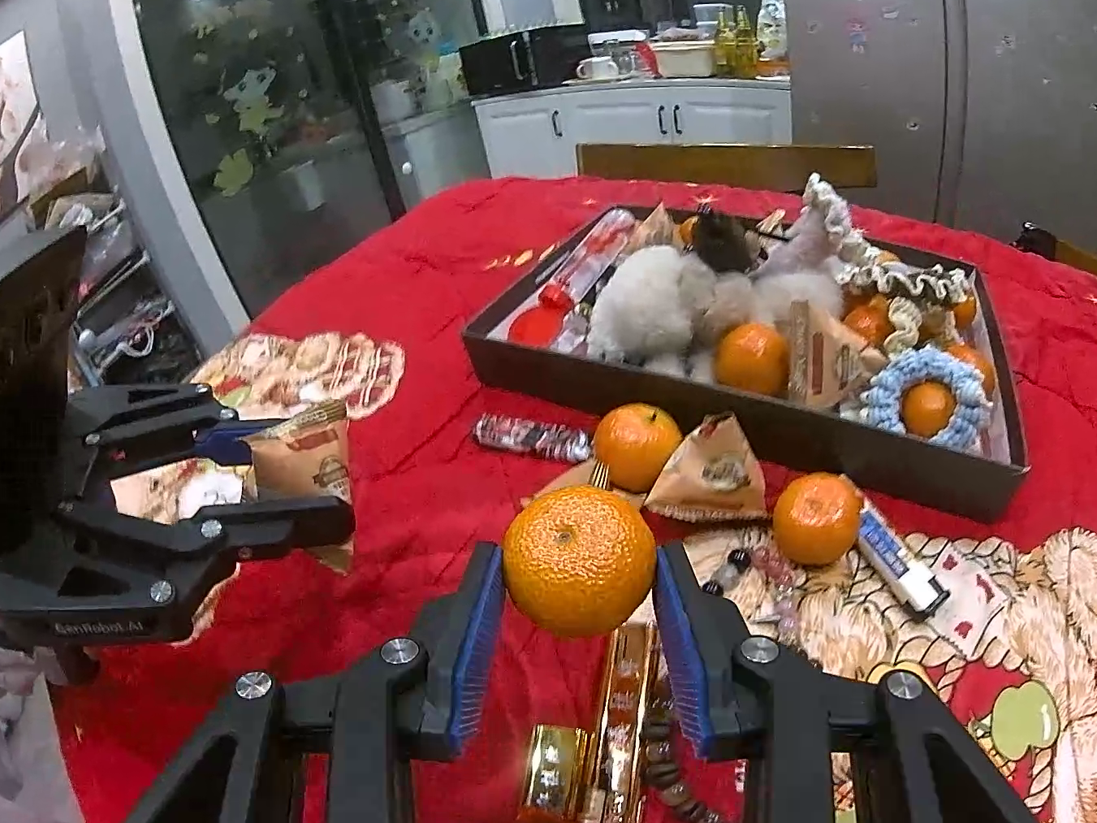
The mandarin is where the dark tray at (750, 409) has to end up. Which way does it move, left or right?
Answer:
Left
In the picture, does the path from the dark tray at (750, 409) to the mandarin go down or up?
Answer:
Down
Quick one: the mandarin narrower than 2 cm? Answer yes or no.
Answer:
No
What depth direction, closer to the camera or farther from it, takes the mandarin to the dark tray at (750, 409)?
Answer:
Farther
